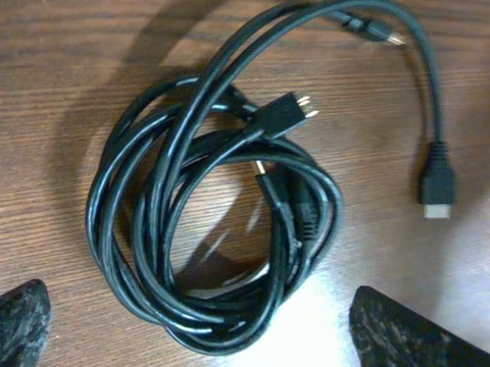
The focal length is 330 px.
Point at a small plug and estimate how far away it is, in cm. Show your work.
Pixel: (436, 190)
Opposite edges: (437, 142), (437, 218)
Size in pixels = 218 - 142 = 76 px
True size: about 5.3 cm
Depth = focal length * true size / size in pixels = 330 * 5.3 / 76 = 23.0 cm
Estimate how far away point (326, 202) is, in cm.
17.1
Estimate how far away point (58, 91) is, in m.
0.143
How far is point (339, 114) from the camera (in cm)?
19.6
